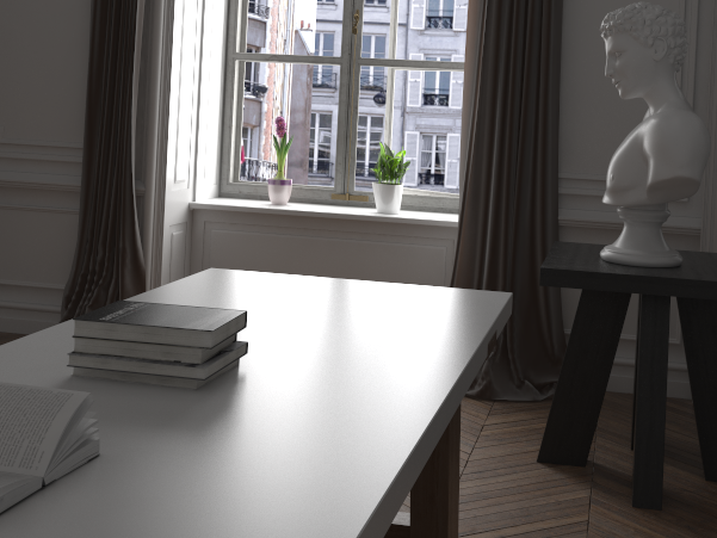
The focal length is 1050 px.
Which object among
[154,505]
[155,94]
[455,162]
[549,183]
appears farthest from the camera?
[455,162]

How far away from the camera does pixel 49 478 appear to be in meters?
1.44

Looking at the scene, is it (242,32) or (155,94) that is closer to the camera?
(155,94)

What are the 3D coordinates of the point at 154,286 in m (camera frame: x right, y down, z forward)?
(-1.01, 0.08, 5.39)

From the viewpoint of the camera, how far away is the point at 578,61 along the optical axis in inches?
187

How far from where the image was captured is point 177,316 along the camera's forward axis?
1987 millimetres

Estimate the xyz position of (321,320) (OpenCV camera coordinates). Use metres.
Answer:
(-0.08, 0.12, 2.52)

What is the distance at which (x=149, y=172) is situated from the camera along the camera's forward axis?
5.27 m

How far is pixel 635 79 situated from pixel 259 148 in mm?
5464

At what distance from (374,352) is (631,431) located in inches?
85.0

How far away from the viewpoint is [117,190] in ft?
17.2

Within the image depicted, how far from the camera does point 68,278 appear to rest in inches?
214

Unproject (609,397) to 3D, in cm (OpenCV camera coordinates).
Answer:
(112, 57, 478)

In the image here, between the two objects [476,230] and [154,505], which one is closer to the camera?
[154,505]

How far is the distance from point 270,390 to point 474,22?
125 inches

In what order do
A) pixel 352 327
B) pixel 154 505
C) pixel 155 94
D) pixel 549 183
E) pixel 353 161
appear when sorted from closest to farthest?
pixel 154 505
pixel 352 327
pixel 549 183
pixel 155 94
pixel 353 161

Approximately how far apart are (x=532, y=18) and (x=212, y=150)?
6.71 ft

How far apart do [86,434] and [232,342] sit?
55 cm

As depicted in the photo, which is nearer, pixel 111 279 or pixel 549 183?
pixel 549 183

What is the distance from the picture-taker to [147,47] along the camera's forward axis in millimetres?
5243

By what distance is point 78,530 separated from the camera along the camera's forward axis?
131 cm

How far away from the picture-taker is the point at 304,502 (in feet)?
4.63
